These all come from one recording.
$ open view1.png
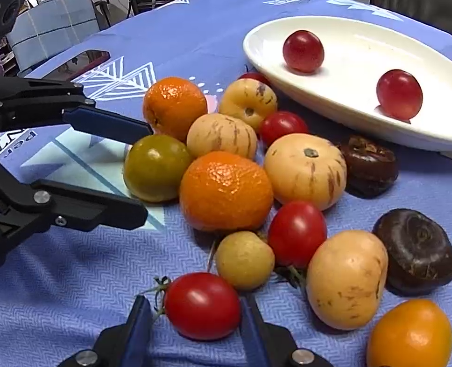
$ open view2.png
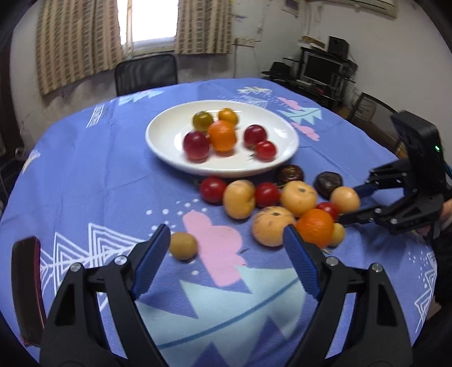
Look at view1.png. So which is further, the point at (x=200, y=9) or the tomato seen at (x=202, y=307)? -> The point at (x=200, y=9).
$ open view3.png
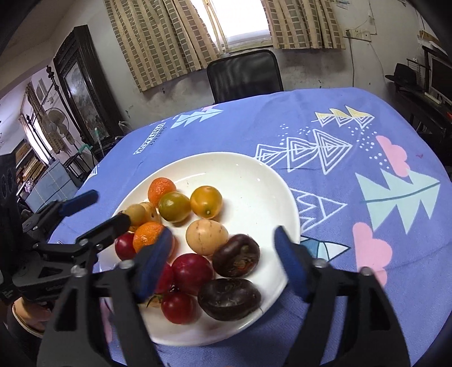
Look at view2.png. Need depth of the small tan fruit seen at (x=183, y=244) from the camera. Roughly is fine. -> 14 centimetres.
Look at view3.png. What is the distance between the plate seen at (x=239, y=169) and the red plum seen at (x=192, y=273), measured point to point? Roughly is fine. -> 15 centimetres.
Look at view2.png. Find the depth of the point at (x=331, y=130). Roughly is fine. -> 38 centimetres.
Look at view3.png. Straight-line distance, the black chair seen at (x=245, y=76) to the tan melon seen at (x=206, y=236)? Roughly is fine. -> 100 centimetres.
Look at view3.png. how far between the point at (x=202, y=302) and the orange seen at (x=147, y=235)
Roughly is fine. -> 9 centimetres.
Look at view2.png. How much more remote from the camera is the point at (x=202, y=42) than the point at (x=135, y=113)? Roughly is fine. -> 58 centimetres.
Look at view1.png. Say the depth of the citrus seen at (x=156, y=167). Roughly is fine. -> 15 centimetres.
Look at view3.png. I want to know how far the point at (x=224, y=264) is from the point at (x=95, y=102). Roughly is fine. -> 169 centimetres.
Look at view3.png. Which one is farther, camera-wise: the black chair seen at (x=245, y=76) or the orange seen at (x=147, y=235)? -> The black chair.
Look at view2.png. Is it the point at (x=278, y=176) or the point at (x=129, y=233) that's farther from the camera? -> The point at (x=278, y=176).
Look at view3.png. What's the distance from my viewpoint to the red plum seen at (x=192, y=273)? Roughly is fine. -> 13 centimetres.
